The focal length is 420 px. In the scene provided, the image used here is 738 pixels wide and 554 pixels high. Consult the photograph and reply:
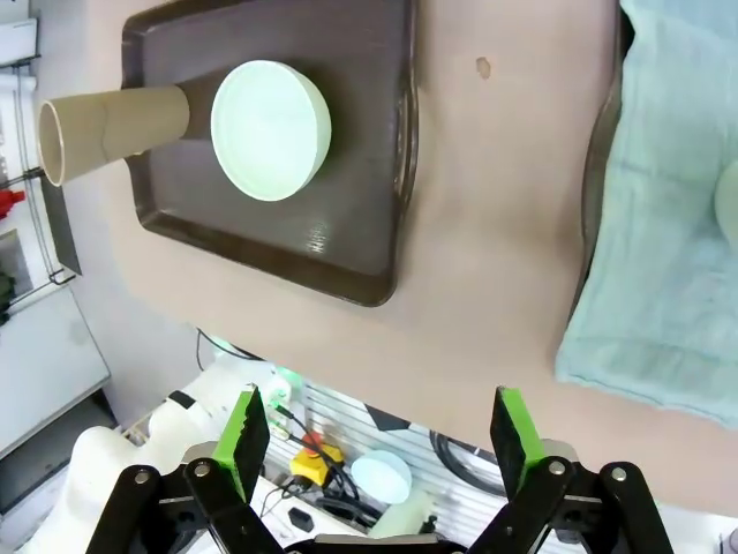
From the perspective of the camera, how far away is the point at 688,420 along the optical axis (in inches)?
10.99

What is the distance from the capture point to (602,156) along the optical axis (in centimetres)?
22.5

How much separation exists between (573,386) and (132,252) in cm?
64.7

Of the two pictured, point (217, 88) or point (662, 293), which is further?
point (217, 88)

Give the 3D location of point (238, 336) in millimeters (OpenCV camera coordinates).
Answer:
(-178, 71, 539)

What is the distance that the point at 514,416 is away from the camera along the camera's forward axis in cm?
11.6

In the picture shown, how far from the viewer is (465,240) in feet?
1.066

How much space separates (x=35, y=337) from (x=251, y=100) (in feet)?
13.417

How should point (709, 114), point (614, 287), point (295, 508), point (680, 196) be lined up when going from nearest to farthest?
point (709, 114) → point (680, 196) → point (614, 287) → point (295, 508)

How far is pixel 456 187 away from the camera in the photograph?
12.18 inches

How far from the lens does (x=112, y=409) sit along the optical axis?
13.639 feet

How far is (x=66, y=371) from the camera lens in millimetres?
3220

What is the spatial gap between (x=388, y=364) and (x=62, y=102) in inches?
16.06

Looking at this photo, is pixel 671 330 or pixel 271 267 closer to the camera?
pixel 671 330

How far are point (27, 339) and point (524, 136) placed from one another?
426.4cm

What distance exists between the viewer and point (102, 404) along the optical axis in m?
4.007

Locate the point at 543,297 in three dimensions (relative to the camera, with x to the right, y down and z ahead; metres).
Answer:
(0.136, 0.011, 0.311)

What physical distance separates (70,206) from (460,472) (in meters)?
3.253

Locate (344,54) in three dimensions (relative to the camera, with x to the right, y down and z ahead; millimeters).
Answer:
(-22, -183, 302)

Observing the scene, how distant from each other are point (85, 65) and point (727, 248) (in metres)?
2.813

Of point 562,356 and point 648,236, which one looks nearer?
point 648,236

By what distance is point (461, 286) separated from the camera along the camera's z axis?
344mm

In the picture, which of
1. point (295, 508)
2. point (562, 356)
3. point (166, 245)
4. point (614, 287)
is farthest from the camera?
point (295, 508)
